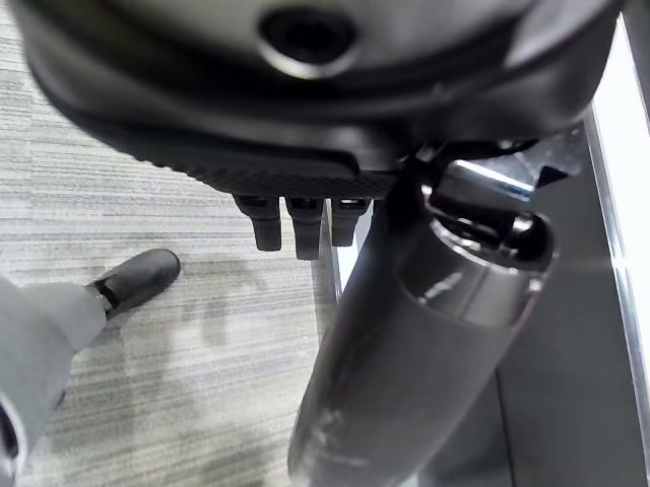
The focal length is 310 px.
closer to camera (the point at (313, 387) vs the point at (66, 140)):
the point at (313, 387)
closer to camera (the point at (295, 172) vs the point at (135, 264)):
the point at (295, 172)
closer to camera (the point at (391, 424) vs the point at (220, 404)):
the point at (391, 424)
camera range to the point at (49, 231):
48.5cm
the point at (135, 264) to the point at (66, 140) straight line:
24.6cm
range the point at (295, 172) to the point at (49, 231):
61.2cm
direct distance the point at (220, 404)–the point at (313, 387):
57.4cm
